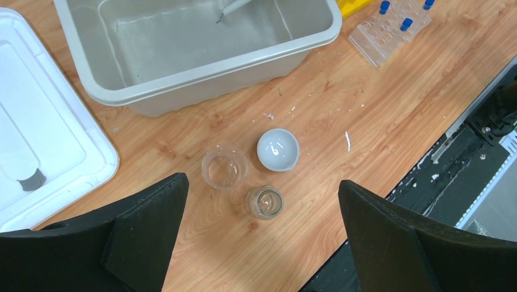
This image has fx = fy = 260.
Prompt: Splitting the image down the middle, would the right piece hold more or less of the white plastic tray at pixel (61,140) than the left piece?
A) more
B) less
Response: B)

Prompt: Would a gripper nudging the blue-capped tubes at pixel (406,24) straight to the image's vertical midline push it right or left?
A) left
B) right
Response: A)

